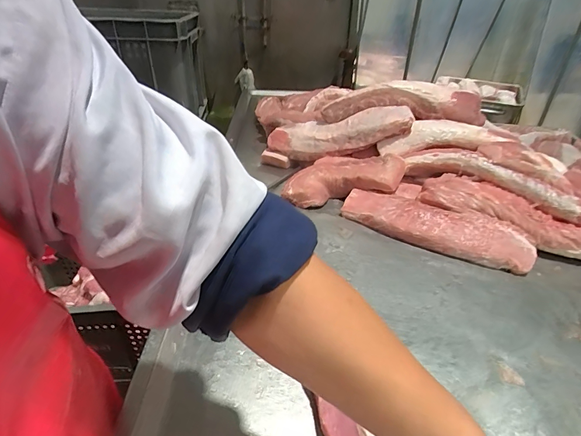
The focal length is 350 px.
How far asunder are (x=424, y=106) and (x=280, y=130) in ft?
1.485

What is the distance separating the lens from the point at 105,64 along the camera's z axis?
0.214 m

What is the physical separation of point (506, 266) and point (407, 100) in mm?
536

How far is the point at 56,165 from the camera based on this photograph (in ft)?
0.658

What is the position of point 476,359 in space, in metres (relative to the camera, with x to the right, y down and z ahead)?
(0.296, 0.224, 0.551)

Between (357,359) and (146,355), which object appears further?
(146,355)

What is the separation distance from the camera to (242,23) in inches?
88.77

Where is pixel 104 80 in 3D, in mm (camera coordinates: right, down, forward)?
(-113, -83, 210)

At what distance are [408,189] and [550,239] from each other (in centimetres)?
33.9

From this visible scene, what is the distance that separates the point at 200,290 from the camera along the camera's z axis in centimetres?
23.9

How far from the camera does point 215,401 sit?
47.3cm

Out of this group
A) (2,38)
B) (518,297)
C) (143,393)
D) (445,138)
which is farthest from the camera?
(445,138)

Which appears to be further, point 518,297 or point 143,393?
point 518,297

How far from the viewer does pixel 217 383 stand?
0.495 m

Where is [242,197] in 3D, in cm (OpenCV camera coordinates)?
(-3.2, -1.4, 23.6)

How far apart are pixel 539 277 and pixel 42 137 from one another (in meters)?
0.905

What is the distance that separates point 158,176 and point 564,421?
0.611 metres

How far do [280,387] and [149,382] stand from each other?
181mm

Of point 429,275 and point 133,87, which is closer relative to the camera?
point 133,87

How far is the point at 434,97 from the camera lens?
3.323 ft

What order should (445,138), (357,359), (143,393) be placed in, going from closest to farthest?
(357,359)
(143,393)
(445,138)

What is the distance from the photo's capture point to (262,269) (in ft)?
0.760

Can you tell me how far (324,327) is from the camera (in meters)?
0.244
